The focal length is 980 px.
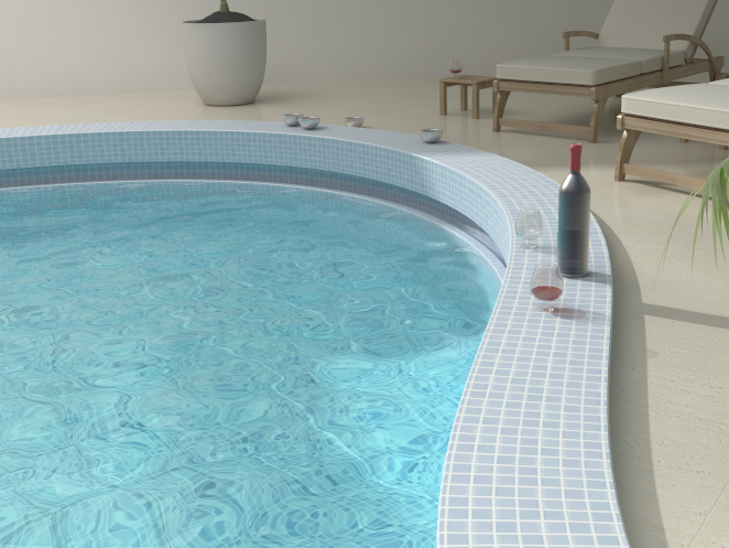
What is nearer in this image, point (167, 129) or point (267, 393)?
point (267, 393)

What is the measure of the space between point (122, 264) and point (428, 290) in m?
1.51

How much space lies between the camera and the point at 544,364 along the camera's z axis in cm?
256

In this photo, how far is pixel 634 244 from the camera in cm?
380

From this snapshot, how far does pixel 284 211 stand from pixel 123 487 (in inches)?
116

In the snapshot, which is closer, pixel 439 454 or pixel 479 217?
pixel 439 454

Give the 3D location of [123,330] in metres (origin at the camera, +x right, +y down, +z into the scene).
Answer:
(-0.94, 0.22, 3.83)

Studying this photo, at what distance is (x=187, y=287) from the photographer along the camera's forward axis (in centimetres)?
430

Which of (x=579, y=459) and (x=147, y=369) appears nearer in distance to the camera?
(x=579, y=459)

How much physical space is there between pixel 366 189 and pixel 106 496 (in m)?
3.40

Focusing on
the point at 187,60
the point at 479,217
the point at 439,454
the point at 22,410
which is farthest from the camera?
the point at 187,60

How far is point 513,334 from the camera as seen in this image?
2.76m

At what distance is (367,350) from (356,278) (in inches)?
32.2

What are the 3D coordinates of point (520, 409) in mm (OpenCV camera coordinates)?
(369, 320, 2316)

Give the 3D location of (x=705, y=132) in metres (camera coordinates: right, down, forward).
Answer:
(1.52, -0.63, 4.31)

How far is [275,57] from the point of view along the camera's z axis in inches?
340

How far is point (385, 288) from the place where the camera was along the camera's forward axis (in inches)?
165

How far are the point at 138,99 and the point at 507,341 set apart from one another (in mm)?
6090

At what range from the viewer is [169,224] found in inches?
209

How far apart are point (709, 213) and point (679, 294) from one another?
3.59 ft

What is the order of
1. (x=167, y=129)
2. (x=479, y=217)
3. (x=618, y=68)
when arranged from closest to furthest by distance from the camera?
(x=479, y=217)
(x=618, y=68)
(x=167, y=129)

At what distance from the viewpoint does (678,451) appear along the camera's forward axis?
2.26 m

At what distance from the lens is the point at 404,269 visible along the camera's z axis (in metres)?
4.43
